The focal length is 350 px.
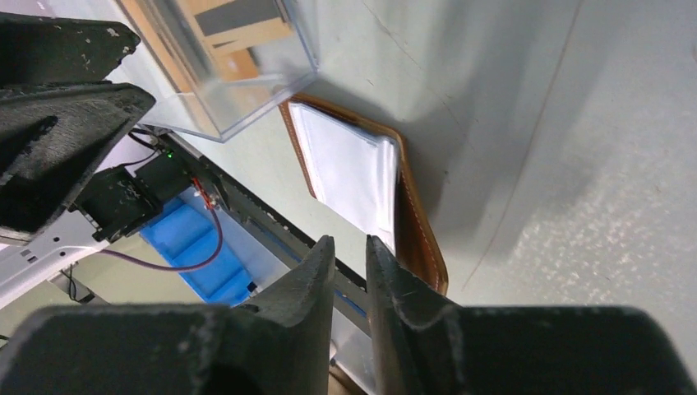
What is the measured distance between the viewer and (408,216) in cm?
19.3

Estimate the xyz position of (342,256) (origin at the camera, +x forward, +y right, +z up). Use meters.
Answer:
(0.338, -0.009, -0.055)

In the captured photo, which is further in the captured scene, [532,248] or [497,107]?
[532,248]

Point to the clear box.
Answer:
[237,90]

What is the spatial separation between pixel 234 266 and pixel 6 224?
70.3 centimetres

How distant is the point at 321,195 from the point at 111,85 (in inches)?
5.73

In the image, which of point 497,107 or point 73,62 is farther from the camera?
point 73,62

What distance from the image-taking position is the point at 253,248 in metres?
0.599

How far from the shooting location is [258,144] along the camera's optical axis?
30.2 cm

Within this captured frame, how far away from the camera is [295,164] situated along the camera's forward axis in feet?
0.908

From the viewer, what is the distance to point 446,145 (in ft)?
0.506

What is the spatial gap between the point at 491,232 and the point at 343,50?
4.33 inches

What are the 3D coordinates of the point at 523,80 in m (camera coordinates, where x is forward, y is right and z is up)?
(0.113, 0.056, 0.038)

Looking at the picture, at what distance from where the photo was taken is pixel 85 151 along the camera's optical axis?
0.498 feet

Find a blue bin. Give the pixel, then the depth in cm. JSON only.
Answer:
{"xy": [194, 239], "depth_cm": 73.1}

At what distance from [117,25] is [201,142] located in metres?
0.257

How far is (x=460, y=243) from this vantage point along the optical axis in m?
0.193

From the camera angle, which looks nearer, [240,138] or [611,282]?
[611,282]

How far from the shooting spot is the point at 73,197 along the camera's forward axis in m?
0.160
